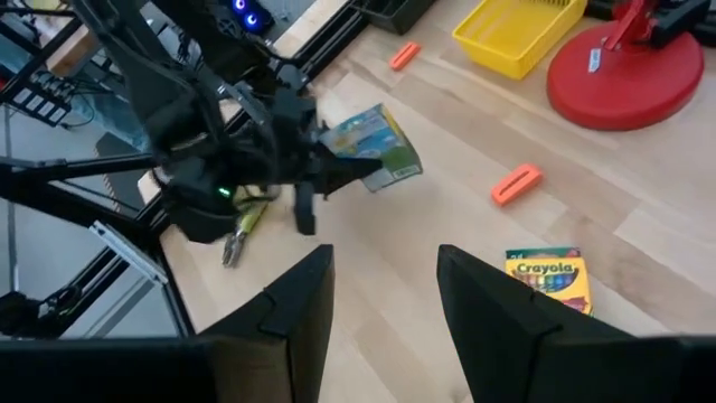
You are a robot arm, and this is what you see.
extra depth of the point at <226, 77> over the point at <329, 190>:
0.151 metres
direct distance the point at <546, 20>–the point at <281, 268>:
0.519 metres
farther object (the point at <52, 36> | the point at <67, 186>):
the point at <52, 36>
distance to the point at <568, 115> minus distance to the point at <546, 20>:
-0.079 metres
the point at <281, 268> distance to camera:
0.531 metres
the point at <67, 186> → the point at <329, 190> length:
0.428 metres
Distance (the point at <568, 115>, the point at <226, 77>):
0.501 metres
